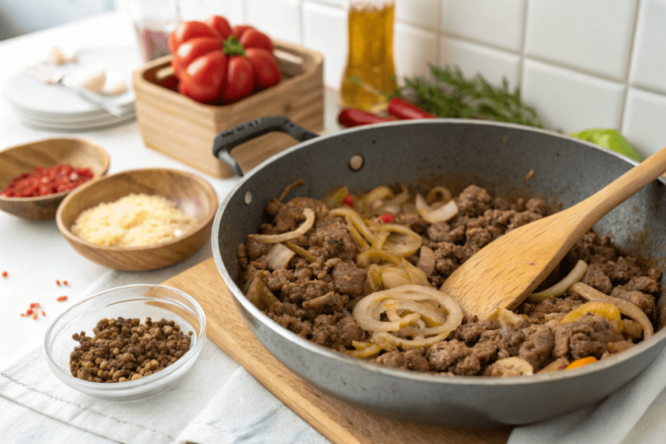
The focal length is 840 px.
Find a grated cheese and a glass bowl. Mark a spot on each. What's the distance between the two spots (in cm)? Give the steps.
Grated cheese: pixel (134, 222), depth ≈ 60.6 cm
Glass bowl: pixel (127, 309), depth ≈ 55.3 cm
Gap in the image plane ≈ 5.8 cm
Depth gap = 60.6 − 55.3 = 5.3 cm
Distance = √(gap in the image plane² + depth gap²) = √(5.8² + 5.3²) = 7.9 cm
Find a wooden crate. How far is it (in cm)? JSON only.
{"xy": [207, 121], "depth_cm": 66.5}
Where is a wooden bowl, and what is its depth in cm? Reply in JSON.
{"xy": [147, 184], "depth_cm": 65.0}
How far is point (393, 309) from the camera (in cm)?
50.1
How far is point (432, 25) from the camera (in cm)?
71.9
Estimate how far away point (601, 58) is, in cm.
61.6
